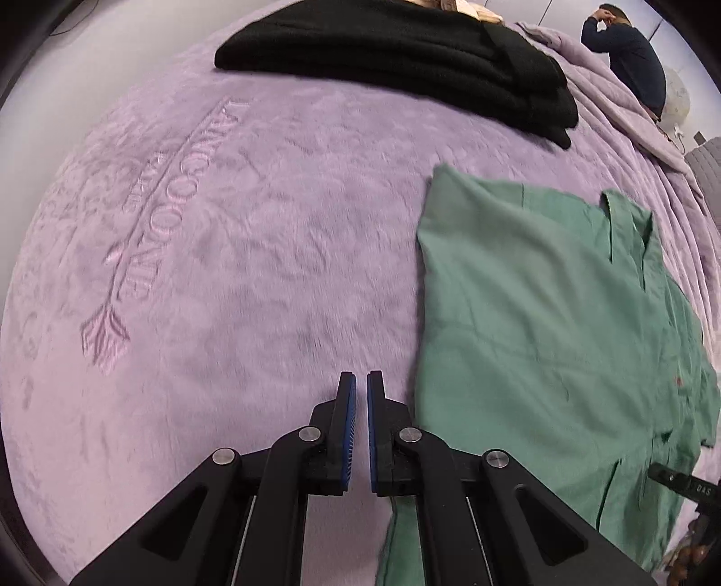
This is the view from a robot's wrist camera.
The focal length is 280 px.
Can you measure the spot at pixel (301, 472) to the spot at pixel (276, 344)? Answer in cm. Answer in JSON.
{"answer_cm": 8.9}
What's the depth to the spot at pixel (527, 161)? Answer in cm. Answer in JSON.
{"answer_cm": 21.1}
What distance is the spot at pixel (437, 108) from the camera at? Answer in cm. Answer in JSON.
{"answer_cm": 21.6}
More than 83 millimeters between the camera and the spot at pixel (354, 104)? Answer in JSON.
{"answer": true}
